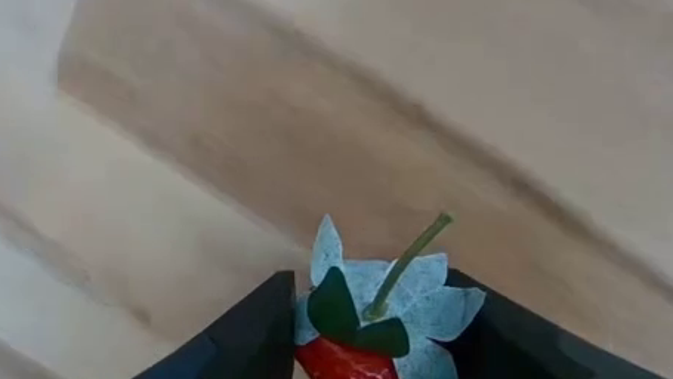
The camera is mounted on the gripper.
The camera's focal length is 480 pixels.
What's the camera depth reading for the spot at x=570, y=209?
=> The range from the camera to the spot at x=570, y=209 is 0.101 m.
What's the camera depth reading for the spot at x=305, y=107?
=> The range from the camera to the spot at x=305, y=107 is 0.101 m.
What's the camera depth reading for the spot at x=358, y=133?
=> The range from the camera to the spot at x=358, y=133 is 0.101 m.
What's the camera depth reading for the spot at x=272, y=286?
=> The range from the camera to the spot at x=272, y=286 is 0.094 m.
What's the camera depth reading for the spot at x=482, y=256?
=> The range from the camera to the spot at x=482, y=256 is 0.108 m.
